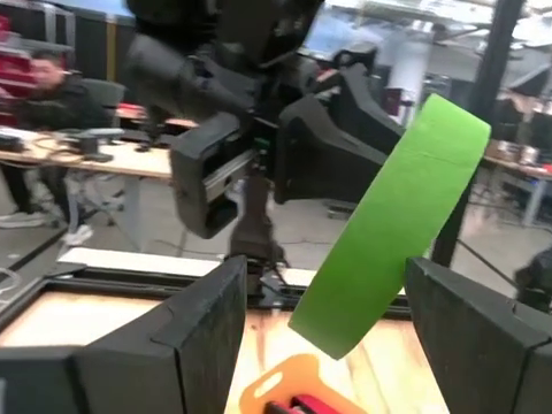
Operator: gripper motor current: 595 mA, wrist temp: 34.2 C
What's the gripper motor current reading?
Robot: The gripper motor current is 595 mA.
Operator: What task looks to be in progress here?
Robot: It looks like the robot is handling a green object, possibly passing it between two grippers.
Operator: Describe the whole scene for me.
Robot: A green block-like object sits tilted between two dark gripper fingers, above a light wooden surface with an orange item and something red on it. A black robot arm with its own gripper is just behind. The blurry background looks like a workshop or lab, with tables, equipment and a person sitting on the left.
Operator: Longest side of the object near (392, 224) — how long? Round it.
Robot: 10 centimetres.
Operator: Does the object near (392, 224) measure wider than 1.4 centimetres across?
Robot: Yep.
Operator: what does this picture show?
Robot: A wrist-camera style view of dark gripper fingers around a green block-like object, with another black robot arm behind it in a lab-like room.
